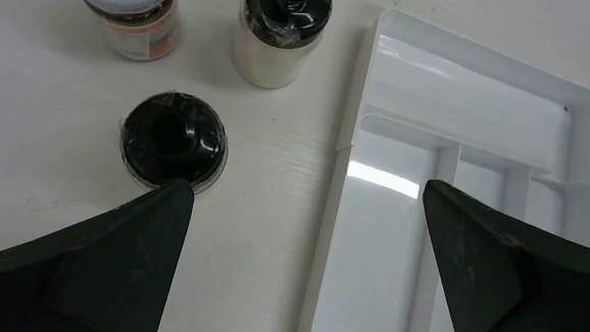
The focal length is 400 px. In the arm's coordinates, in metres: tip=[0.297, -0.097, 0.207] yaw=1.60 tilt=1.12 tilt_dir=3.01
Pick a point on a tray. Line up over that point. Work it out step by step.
Tray: pixel (469, 79)
Spot straight below the gripper: (242, 212)
Error right in the picture: about 0.229 m
Error up in the picture: about 0.138 m
Picture right, in the arm's axes = (cos(yaw), sin(yaw)) = (cos(1.60), sin(1.60)) = (-0.029, 1.000)
Picture up, in the arm's axes = (-sin(yaw), cos(yaw)) = (-1.000, -0.029)
Move = error right * picture right + error up * picture up = 0.229 * (-0.029, 1.000) + 0.138 * (-1.000, -0.029) = (-0.145, 0.225) m
Target = tip + move = (0.297, -0.097) + (-0.145, 0.225) = (0.152, 0.128) m
Length of the move = sqrt((-0.145)^2 + 0.225^2) = 0.268 m
Lined up before moving (within 0.02 m)? 0.268 >= 0.02, so no
